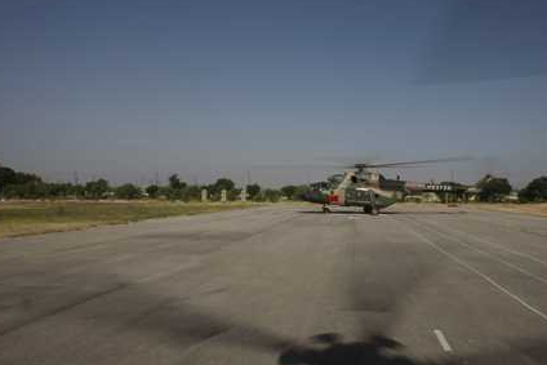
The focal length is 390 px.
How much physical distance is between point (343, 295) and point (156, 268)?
589cm

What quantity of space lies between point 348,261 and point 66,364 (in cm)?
887

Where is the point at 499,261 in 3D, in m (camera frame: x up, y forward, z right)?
(-2.63, 12.00, 7.46)

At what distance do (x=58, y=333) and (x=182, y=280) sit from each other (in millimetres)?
3817

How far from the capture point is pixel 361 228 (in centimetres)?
2340

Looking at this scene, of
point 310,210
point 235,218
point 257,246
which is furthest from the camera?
point 310,210

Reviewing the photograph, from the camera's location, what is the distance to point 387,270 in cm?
1105

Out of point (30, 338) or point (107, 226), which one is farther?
point (107, 226)

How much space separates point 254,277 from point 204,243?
756cm

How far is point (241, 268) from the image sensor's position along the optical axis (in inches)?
453

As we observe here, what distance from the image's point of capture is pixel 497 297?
7.89m

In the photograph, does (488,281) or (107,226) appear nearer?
(488,281)

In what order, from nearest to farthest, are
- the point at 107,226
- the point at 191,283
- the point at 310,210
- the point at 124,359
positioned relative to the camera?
1. the point at 124,359
2. the point at 191,283
3. the point at 107,226
4. the point at 310,210

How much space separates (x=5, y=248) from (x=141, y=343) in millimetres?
12987

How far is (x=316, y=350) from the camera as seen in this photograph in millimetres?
5477

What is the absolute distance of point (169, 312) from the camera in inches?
295

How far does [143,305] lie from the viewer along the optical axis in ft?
26.3

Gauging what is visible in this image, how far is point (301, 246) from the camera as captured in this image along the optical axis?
1587cm

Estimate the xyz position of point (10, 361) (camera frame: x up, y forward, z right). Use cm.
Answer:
(-232, 550, -332)

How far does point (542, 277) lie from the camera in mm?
9567

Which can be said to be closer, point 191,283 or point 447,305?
point 447,305

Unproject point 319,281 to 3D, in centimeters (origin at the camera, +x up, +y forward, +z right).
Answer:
(-253, 976, 119)

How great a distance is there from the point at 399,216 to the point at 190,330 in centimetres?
3356
